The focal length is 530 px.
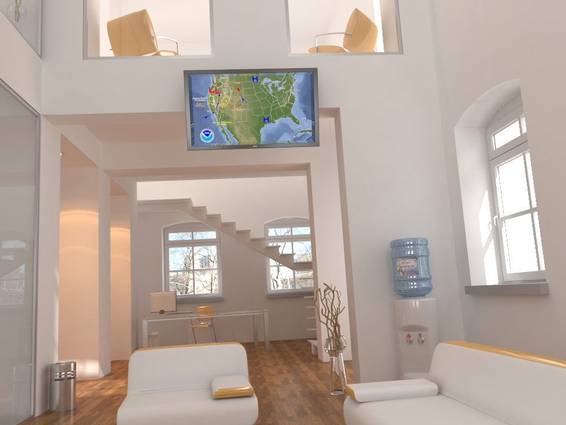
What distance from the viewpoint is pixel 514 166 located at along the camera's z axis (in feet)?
17.9

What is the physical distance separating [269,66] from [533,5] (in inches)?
107

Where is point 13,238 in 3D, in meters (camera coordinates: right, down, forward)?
(-2.41, 0.23, 4.70)

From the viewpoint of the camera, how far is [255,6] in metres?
5.82

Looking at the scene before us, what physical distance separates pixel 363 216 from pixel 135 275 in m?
5.98

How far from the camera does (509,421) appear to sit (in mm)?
2493

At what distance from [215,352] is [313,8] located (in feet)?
12.9

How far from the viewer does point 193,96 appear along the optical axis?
5.40 metres

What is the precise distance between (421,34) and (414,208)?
6.57 feet

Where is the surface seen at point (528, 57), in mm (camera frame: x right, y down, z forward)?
(1894, -1193, 4043)

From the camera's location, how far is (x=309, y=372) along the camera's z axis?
6773 millimetres

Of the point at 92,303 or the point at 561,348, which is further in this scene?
the point at 92,303

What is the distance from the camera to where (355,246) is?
550 cm

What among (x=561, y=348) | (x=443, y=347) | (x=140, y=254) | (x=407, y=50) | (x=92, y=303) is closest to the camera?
(x=443, y=347)

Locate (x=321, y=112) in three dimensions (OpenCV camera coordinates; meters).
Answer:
(0.43, -1.11, 5.87)

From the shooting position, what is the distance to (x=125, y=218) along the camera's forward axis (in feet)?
32.1

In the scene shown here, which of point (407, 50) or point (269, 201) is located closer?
point (407, 50)

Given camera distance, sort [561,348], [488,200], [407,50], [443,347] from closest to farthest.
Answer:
[443,347], [561,348], [488,200], [407,50]

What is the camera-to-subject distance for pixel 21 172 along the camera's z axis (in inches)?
194

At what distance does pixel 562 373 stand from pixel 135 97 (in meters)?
4.71

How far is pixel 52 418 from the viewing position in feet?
16.0

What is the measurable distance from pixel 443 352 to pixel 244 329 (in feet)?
27.8

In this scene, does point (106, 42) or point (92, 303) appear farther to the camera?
point (92, 303)
